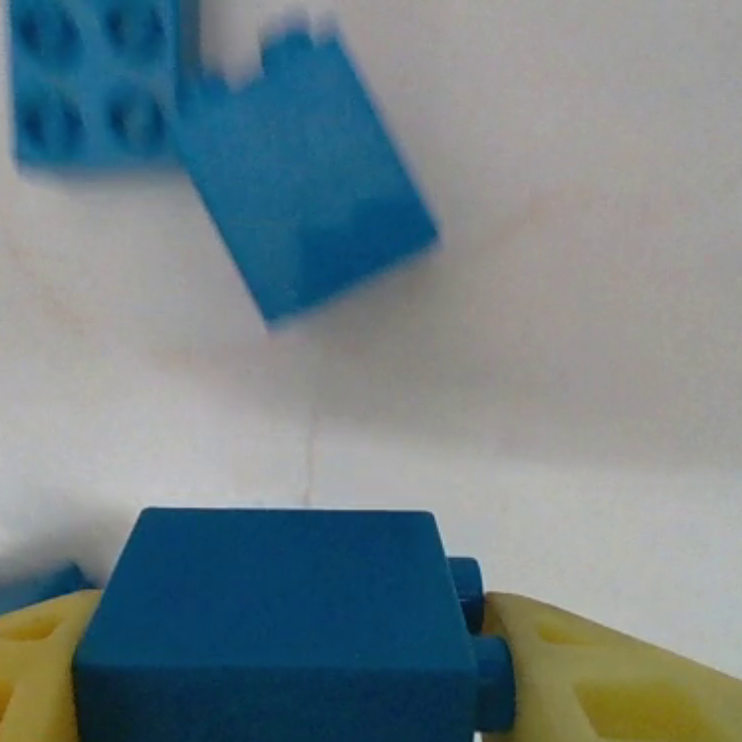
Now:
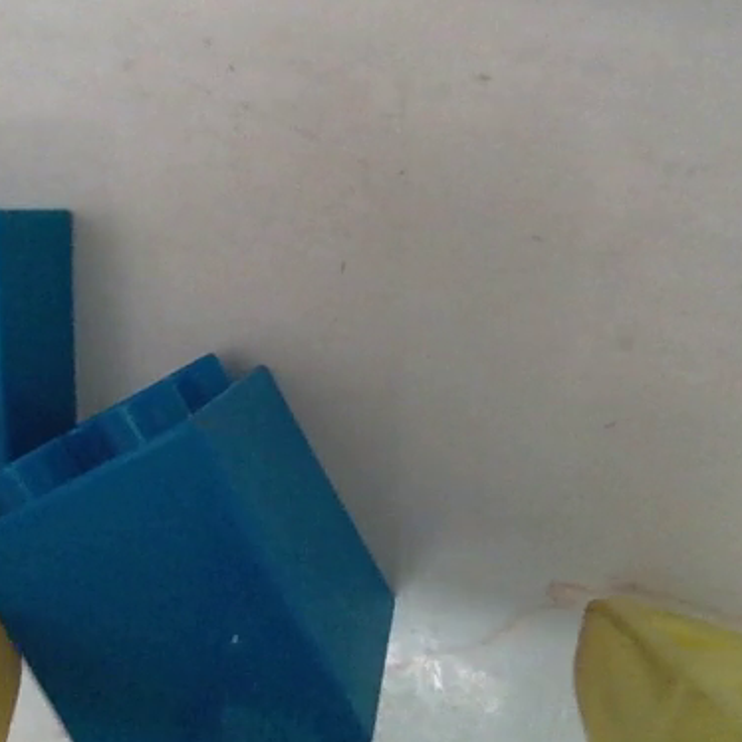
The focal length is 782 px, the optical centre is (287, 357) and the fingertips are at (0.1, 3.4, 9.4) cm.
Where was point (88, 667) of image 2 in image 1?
[246, 208]
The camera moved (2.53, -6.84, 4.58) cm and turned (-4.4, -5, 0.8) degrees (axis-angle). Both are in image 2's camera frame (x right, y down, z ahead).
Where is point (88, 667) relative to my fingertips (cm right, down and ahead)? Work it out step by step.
Match in image 1: (246, 208)
Lens distortion: small
Corrected for the turn = (246, 208) rotated by (4.4, 5, -0.8) degrees = (312, 145)
Shift in y = 145 - 667 = -522 px
Pixels from centre = 145 - 357 = -212 px
Depth = (focal length × move down - pixels from centre × move ahead) / shift = (782 × (-6.84) - (-212) × 4.58) / (-522) = (-5348.88 - (-970.96)) / (-522) = -4377.92 / (-522) = 8.4 cm
Right of the camera = (x - centre x) × depth / focal length = (88 - 287) × 8.4 / 782 = -2.1 cm
Down from the camera = (y - centre y) × depth / focal length = (667 - 357) × 8.4 / 782 = 3.3 cm
Offset = (right, down, depth) - fingertips = (-2.1, 3.3, 8.4) - (0.1, 3.4, 9.4) = (-2.2, -0.1, -1.0) cm
Between the fingers? maybe
